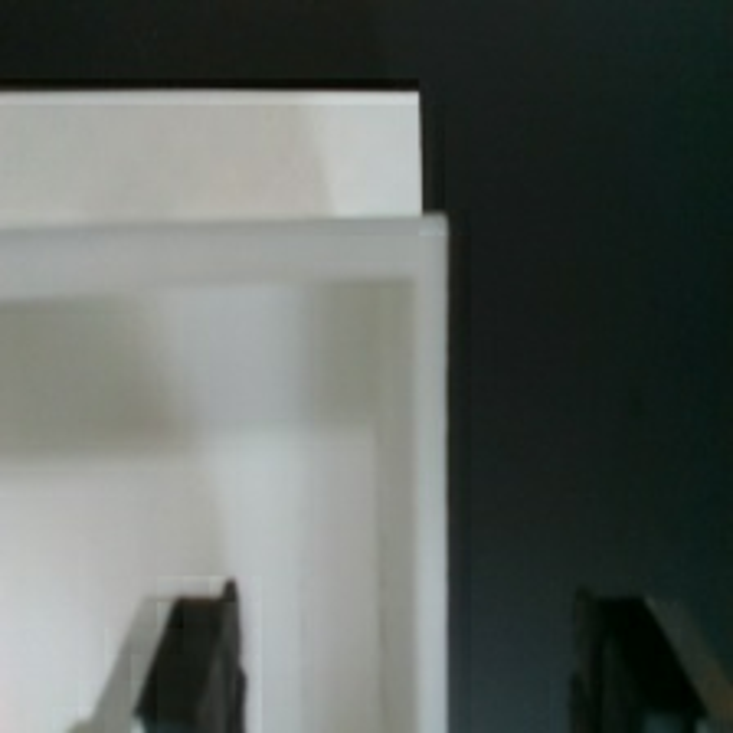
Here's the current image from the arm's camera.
Measured from the camera, the farther of the point at [67, 142] and the point at [495, 309] is the point at [495, 309].
Measured from the camera, the point at [335, 76] is 17.5 centimeters away.
Relative to the camera, the point at [351, 76] sits at a depth of 17.6 centimeters.
The distance from the point at [67, 142] to the point at [495, 309] is 14.0 centimeters.
The range from the camera to the point at [593, 283] is 20.0 centimeters.
Along the camera's viewing axis, the point at [384, 83] is 17.8 centimeters out.
